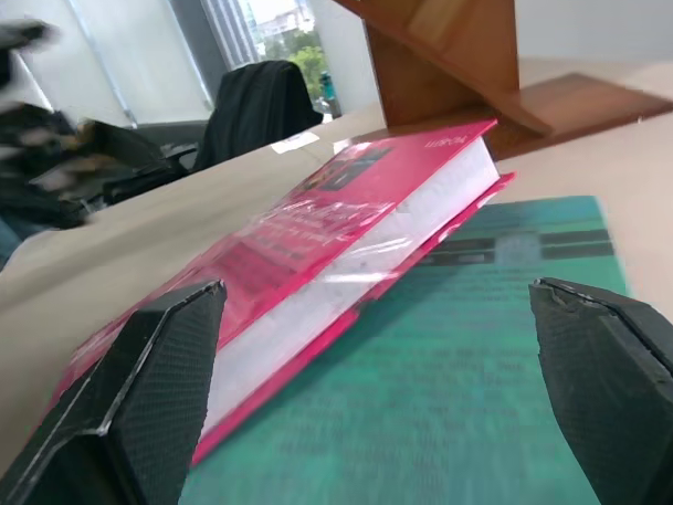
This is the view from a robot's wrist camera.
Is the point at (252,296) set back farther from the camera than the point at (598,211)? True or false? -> false
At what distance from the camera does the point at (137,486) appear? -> about 6 centimeters
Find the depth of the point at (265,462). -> about 17 centimeters
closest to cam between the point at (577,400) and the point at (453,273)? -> the point at (577,400)
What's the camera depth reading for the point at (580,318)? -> about 8 centimeters
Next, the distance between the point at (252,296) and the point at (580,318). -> about 13 centimeters
